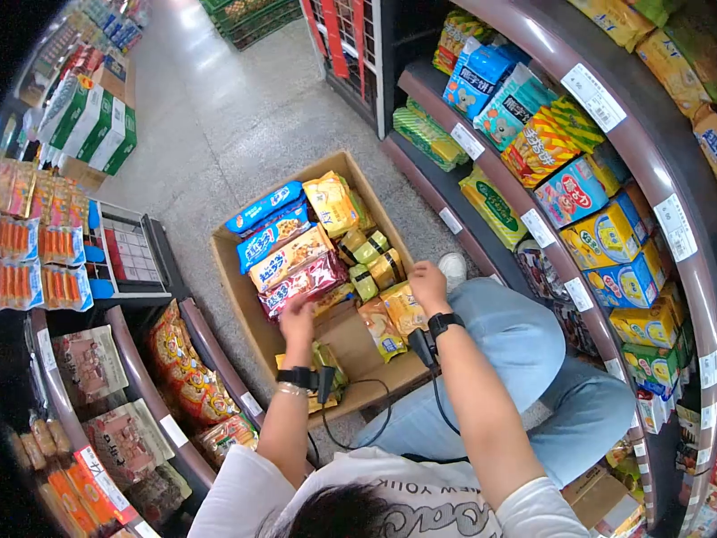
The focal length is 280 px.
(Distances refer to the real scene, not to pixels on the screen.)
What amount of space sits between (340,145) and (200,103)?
32.83 inches

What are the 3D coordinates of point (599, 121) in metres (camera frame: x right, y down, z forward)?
(0.252, -0.163, 0.179)

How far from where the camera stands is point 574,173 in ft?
1.02

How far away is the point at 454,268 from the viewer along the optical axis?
0.79 metres

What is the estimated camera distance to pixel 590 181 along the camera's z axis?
0.30 metres

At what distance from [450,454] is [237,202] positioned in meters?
1.00

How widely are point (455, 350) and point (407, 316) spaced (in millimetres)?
332

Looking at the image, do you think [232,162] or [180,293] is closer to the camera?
[180,293]

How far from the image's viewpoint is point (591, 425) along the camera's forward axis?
29.2 cm

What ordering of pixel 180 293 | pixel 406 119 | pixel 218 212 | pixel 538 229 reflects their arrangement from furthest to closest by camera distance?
pixel 218 212 > pixel 180 293 > pixel 406 119 > pixel 538 229

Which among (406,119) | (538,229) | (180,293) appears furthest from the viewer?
(180,293)

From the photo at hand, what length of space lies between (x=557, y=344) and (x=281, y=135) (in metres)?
1.07

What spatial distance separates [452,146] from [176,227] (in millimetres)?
1099

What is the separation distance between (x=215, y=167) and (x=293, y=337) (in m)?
0.88

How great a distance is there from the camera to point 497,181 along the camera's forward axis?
0.49 metres

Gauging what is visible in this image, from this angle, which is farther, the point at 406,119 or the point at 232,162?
the point at 232,162

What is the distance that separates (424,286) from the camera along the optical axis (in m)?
0.45

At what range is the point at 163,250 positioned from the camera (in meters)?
0.94

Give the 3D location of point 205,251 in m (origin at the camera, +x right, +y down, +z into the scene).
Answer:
(-0.605, -0.069, 0.970)

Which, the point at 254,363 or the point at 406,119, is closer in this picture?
the point at 406,119

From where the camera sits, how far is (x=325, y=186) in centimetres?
64.5

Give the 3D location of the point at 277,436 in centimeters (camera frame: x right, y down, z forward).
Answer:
(-13.2, 25.4, 35.5)

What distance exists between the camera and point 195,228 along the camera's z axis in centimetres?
98.1
